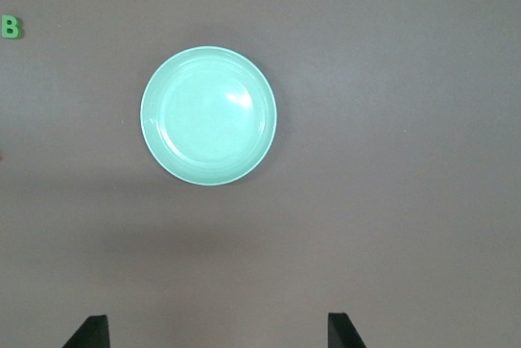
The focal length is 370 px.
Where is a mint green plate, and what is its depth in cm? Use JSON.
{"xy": [207, 106], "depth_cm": 55.3}
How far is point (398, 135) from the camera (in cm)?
55.1
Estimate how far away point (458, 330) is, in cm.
59.7
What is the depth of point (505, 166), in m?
0.55
